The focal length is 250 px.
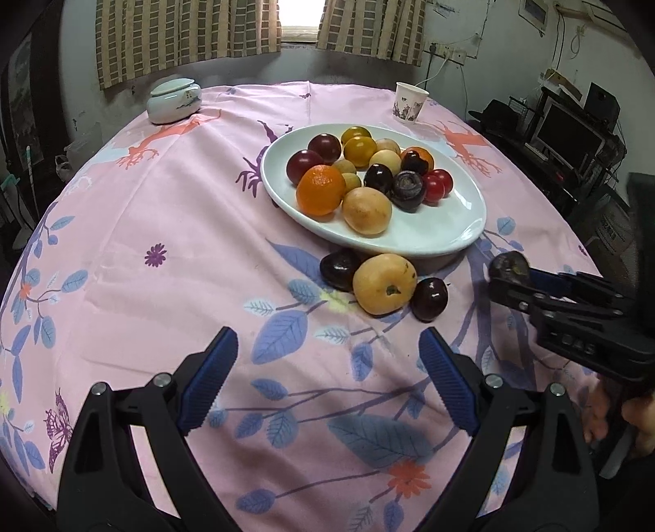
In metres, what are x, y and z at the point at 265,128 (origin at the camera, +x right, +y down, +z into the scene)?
(-0.101, -0.214, 0.364)

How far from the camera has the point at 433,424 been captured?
12.7 centimetres

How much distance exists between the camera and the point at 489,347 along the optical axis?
0.550 ft

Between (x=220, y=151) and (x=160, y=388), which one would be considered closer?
(x=160, y=388)

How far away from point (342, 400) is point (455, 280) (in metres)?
0.15

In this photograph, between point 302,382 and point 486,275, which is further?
point 486,275

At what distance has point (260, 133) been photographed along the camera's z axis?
360 millimetres

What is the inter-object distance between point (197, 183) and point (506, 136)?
4.136 feet

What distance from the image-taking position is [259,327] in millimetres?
165

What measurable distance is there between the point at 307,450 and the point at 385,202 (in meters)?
0.20

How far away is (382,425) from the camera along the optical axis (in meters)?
0.13

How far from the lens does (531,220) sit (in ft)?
0.92

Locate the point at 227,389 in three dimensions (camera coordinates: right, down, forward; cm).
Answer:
(-6.3, 8.1, 13.4)

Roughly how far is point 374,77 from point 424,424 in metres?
1.29

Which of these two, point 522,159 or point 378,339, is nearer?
point 378,339

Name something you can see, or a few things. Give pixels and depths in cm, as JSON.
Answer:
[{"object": "yellow fruit", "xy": [385, 283], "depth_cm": 16.5}]

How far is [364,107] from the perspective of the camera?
496 mm

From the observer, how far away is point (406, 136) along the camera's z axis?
1.097 feet
